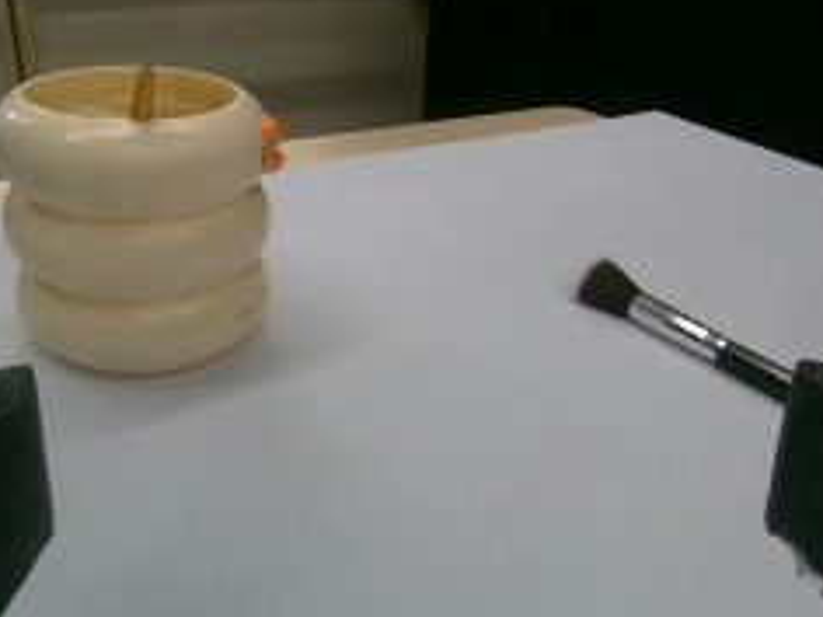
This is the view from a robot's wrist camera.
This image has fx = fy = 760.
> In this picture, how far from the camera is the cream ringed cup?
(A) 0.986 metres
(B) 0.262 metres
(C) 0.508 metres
(B)
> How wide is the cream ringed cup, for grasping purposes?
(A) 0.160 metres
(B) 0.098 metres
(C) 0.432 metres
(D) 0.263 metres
(B)
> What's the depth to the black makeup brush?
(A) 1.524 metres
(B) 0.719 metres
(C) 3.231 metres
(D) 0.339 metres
(D)
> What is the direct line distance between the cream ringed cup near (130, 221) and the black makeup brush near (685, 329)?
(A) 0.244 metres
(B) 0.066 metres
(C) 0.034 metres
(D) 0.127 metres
(A)
